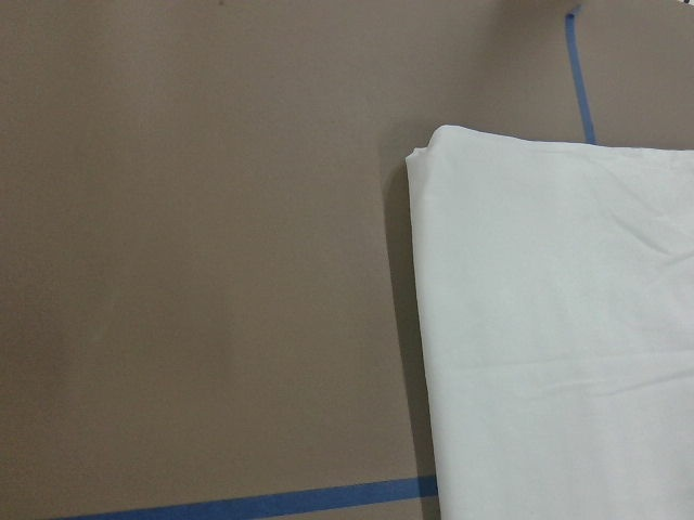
- Depth of the spot at x=306, y=320 minus depth of the spot at x=21, y=426? Use cm. Roughly is fine. Format: JSON
- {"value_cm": 5}
- How much distance separates the camera from the spot at x=321, y=498? Use cm. Roughly is fine. Format: JSON
- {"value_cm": 25}
- Depth estimate for the spot at x=601, y=481, please. Use cm. Roughly is fine. Format: JSON
- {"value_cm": 30}
